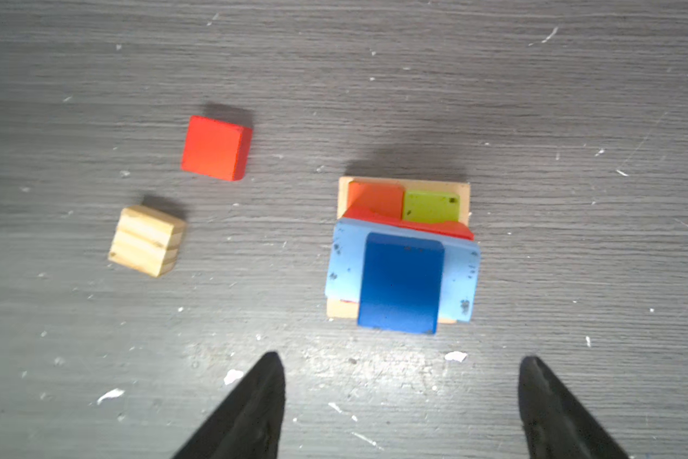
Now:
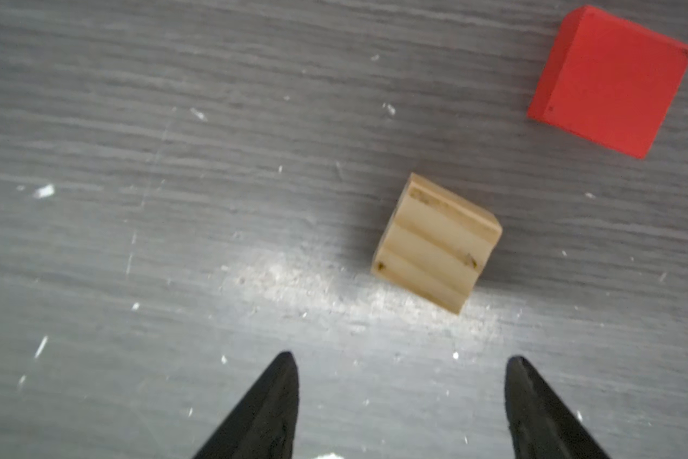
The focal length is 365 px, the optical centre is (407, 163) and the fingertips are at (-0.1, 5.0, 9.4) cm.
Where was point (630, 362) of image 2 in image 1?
[279, 298]
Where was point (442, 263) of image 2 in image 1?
[144, 248]
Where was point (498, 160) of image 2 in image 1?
[185, 192]
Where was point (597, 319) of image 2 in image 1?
[255, 274]
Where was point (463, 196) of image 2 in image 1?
[164, 212]
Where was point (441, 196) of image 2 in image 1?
[142, 213]
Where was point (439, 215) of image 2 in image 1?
[140, 222]
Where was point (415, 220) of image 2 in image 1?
[128, 227]
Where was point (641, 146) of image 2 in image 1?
[230, 175]
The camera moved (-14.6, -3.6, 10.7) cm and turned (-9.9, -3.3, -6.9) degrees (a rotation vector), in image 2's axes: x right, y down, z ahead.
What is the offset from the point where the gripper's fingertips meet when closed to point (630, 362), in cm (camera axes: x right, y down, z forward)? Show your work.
Same point in image 1: (279, 298)
Lens distortion: small
With the camera's turn undone = (279, 298) rotated by (9.9, 3.3, 6.9) degrees = (296, 214)
Parallax in x = 296 - 630 = -334 px
Pixels from centre = 296 - 407 = -111 px
Depth = (focal length * move right - pixels from centre * move ahead) / parallax = (365 * (-14.6) - (-111) * 10.7) / (-334) = (-5329 - (-1187.7)) / (-334) = -4141.3 / (-334) = 12.4 cm
Right of the camera ~ 7.6 cm
Down from the camera ~ 6.4 cm
Offset = (right, down, depth) - fingertips = (7.6, 6.4, 12.4) - (-0.1, 5.0, 9.4) = (7.7, 1.4, 3.0) cm
Between the fingers? no
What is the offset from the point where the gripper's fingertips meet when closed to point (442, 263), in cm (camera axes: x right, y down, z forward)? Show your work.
Same point in image 1: (144, 248)
Lens distortion: small
With the camera's turn undone = (144, 248) rotated by (9.9, 3.3, 6.9) degrees = (175, 153)
Parallax in x = 175 - 442 = -267 px
Pixels from centre = 175 - 407 = -232 px
Depth = (focal length * move right - pixels from centre * move ahead) / parallax = (365 * (-14.6) - (-232) * 10.7) / (-267) = (-5329 - (-2482.4)) / (-267) = -2846.6 / (-267) = 10.7 cm
Right of the camera = (x - centre x) * depth / focal length = (442 - 407) * 10.7 / 365 = 1.0 cm
Down from the camera = (y - centre y) * depth / focal length = (263 - 163) * 10.7 / 365 = 2.9 cm
Offset = (right, down, depth) - fingertips = (1.0, 2.9, 10.7) - (-0.1, 5.0, 9.4) = (1.1, -2.1, 1.3) cm
Between the fingers? no
